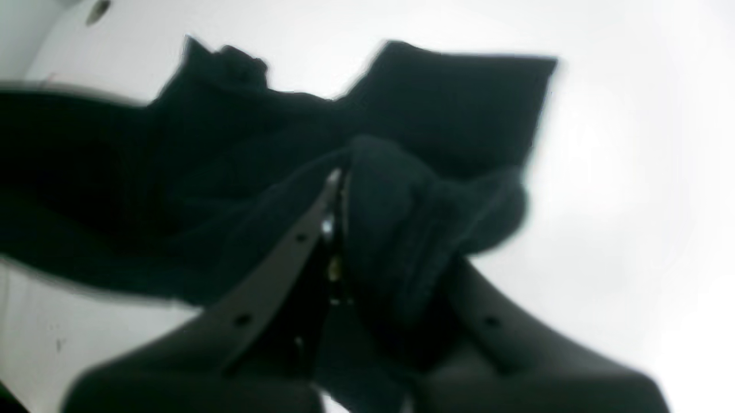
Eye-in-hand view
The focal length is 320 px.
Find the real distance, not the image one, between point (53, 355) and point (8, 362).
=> roughly 76 millimetres
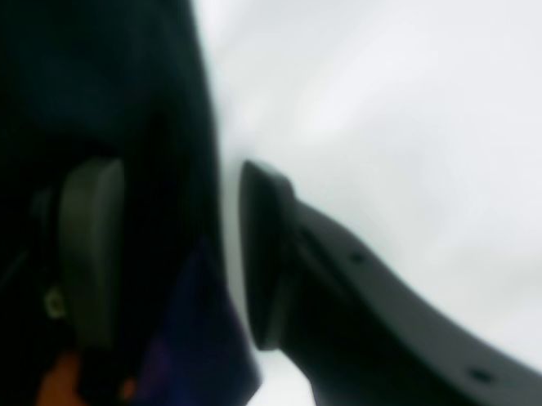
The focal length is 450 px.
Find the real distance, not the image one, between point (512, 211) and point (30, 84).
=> roughly 136 millimetres
